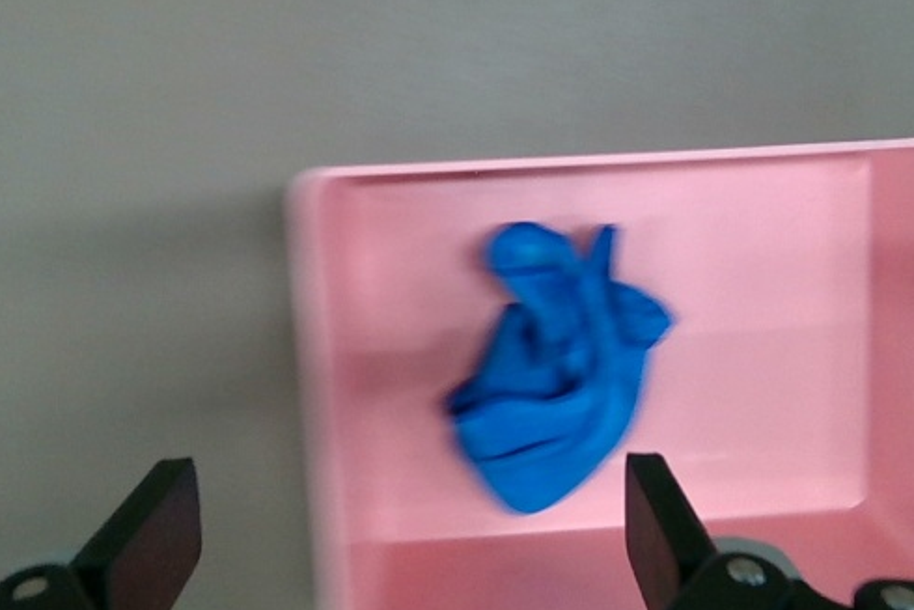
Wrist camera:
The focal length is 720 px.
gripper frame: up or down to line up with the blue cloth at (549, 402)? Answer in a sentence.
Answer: For pointing at the blue cloth at (549, 402), the required vertical shift in the end effector's frame is down.
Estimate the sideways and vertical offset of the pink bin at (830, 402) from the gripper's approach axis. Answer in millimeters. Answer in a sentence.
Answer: The sideways and vertical offset from the gripper's axis to the pink bin at (830, 402) is 234 millimeters right and 87 millimeters down.
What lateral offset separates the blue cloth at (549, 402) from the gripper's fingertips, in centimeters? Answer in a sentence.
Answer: Relative to the jaws, the side-to-side position of the blue cloth at (549, 402) is 6.0 centimeters right.
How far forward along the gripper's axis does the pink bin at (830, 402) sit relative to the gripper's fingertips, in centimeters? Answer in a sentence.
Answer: Along where the gripper points, the separation between its tips and the pink bin at (830, 402) is 25.1 centimeters.
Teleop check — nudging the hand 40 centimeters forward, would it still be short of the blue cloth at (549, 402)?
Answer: no
